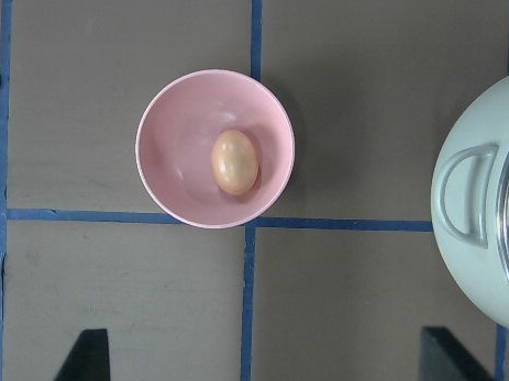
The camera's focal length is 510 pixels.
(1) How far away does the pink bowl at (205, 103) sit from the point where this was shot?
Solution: ~18.3 inches
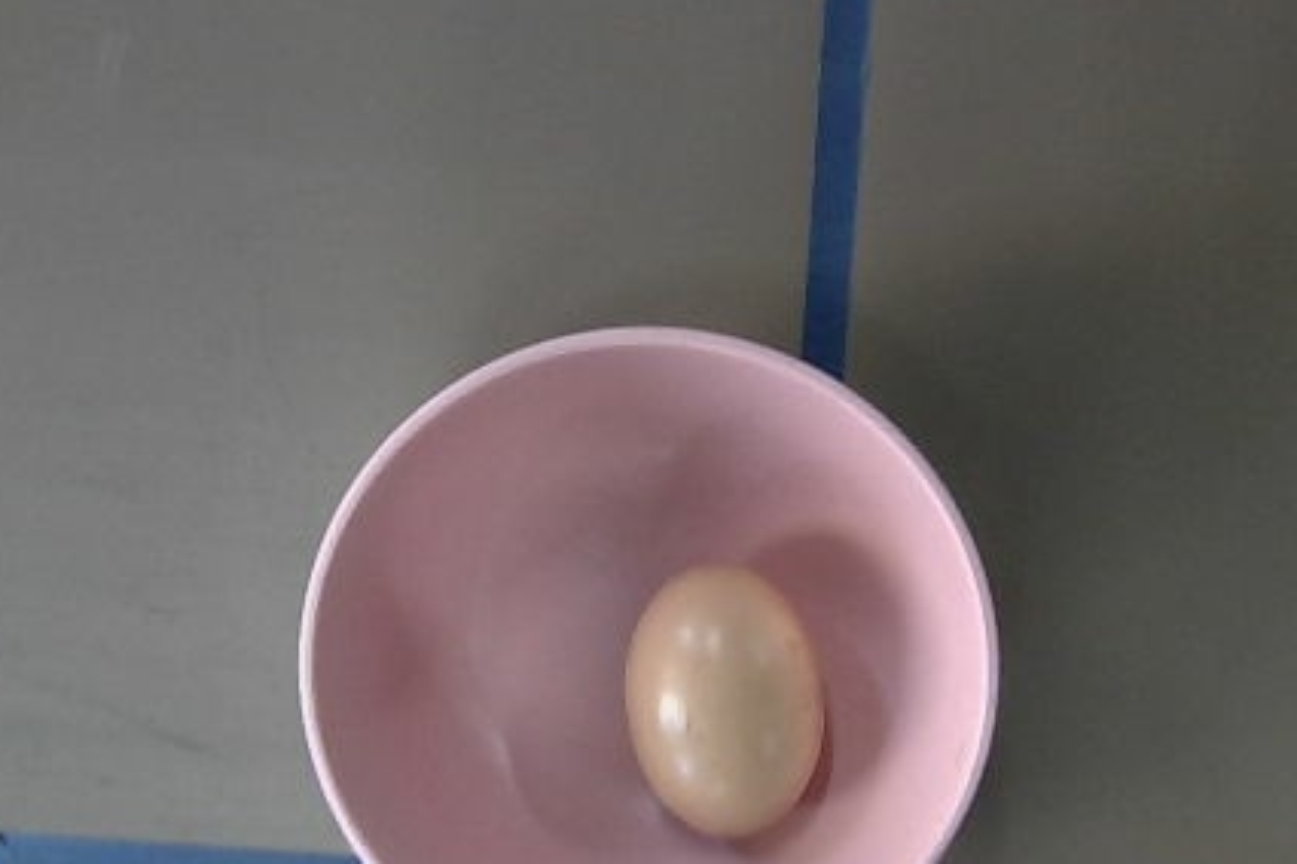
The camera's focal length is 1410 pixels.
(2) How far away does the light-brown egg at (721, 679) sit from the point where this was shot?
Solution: ~11.5 inches
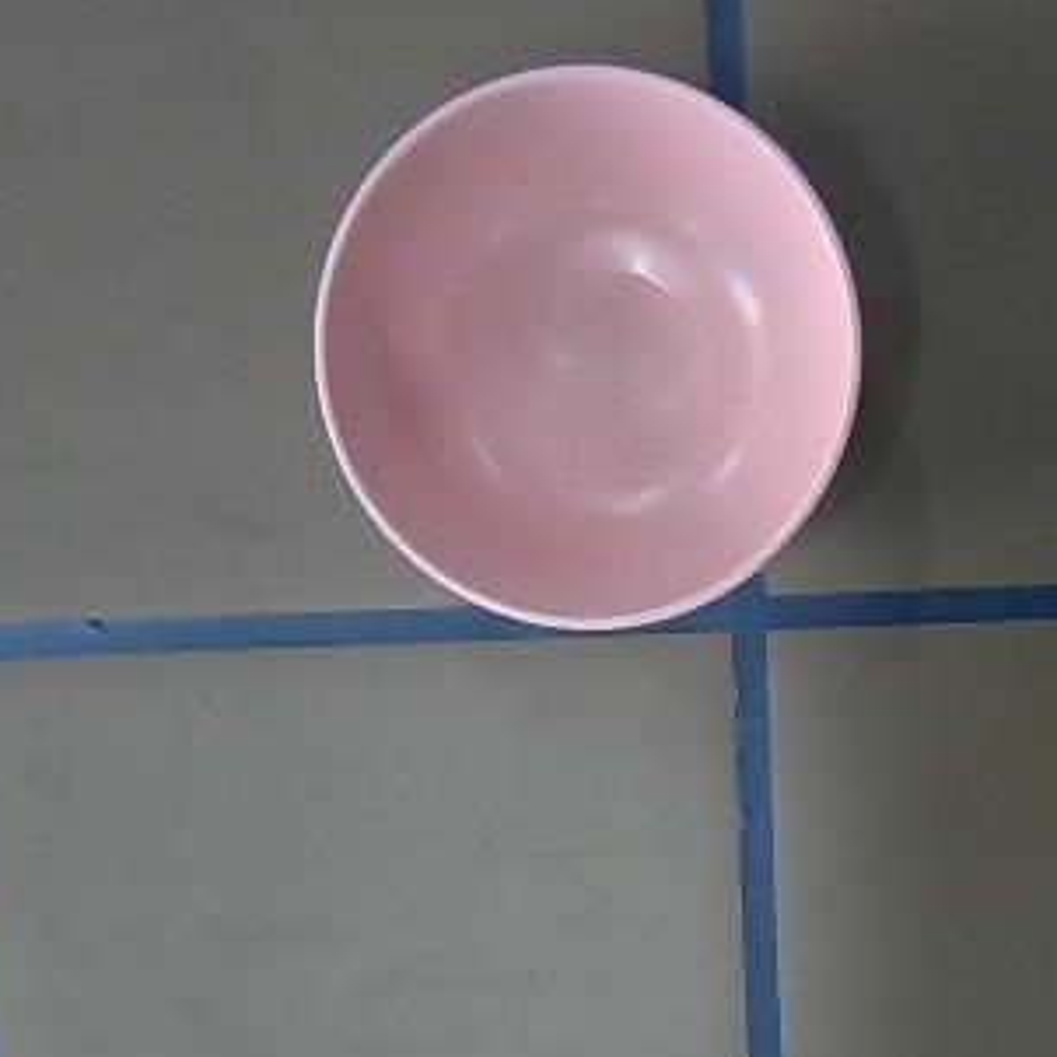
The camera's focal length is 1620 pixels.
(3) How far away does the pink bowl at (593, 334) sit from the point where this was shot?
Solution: ~17.3 inches
